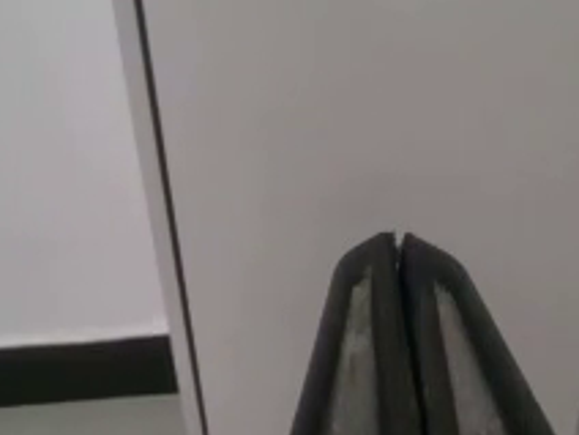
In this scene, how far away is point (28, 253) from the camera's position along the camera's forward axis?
30.97 inches

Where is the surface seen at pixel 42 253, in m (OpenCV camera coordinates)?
(-0.212, 0.032, 0.788)

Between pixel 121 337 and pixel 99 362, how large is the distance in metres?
0.034

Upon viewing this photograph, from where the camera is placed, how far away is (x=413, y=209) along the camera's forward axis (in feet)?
1.516

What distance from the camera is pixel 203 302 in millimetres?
476

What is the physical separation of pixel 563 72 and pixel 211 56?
165mm

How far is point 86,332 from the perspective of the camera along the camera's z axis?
0.836 m

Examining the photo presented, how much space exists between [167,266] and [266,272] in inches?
2.05

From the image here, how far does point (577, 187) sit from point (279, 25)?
0.180 metres

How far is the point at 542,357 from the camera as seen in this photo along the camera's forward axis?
53.2 centimetres

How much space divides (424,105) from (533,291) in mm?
140

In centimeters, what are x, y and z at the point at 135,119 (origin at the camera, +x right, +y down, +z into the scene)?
(-6.7, -4.2, 40.7)

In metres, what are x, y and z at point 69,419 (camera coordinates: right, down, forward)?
(-0.207, 0.192, 0.850)

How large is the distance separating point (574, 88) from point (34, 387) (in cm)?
60.7

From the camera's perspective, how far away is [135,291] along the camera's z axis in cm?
81.8

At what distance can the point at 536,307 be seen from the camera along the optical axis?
51.1 centimetres

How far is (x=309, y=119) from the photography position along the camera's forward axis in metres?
0.427

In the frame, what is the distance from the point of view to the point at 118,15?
38.4cm
